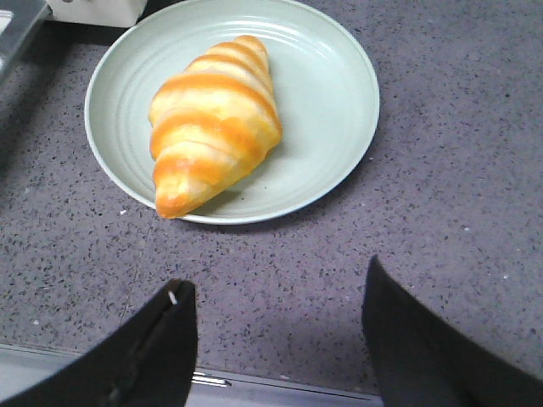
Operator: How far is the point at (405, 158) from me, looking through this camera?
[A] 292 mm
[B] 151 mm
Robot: [A]
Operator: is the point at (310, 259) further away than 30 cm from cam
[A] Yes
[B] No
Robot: [B]
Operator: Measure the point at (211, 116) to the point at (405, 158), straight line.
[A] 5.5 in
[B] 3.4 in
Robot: [A]
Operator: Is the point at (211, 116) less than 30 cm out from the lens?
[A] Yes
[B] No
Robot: [A]
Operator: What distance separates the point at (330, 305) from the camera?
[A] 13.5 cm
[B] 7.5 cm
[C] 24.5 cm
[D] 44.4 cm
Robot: [C]
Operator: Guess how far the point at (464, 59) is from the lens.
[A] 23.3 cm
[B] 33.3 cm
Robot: [B]
